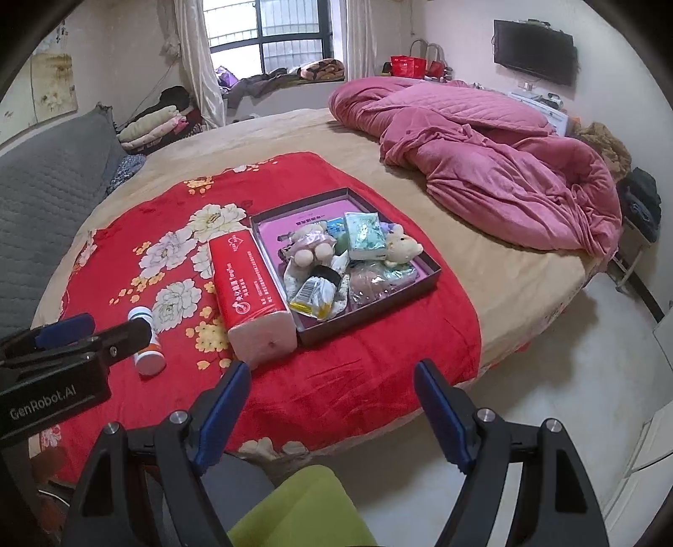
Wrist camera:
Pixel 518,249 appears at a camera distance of 0.441 meters.
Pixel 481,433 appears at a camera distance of 0.070 meters.
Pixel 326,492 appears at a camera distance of 0.211 meters.
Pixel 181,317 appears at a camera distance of 0.358 meters.
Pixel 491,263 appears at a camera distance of 0.416 meters.
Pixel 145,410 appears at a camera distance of 0.255 meters.
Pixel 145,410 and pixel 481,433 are 0.378 meters apart.
